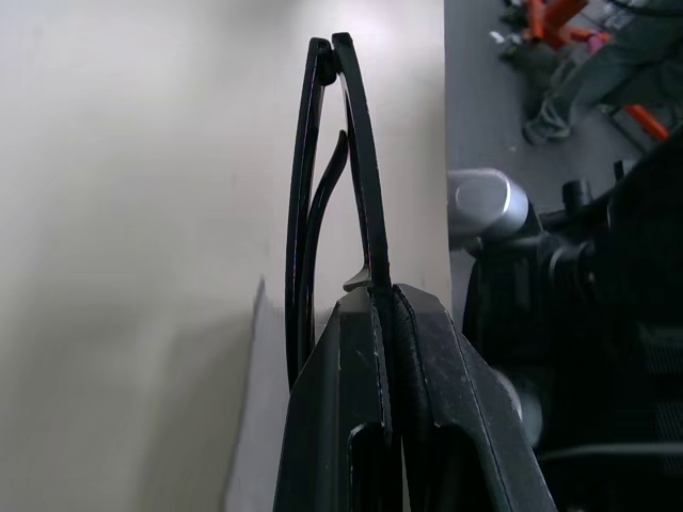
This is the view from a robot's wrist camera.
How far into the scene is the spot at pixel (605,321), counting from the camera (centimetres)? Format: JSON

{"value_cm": 33.9}

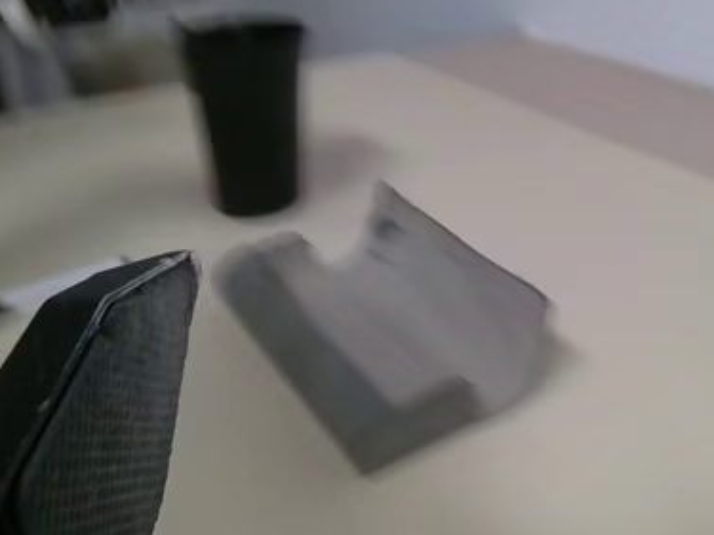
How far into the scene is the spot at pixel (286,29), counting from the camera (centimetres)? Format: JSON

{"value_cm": 47.0}

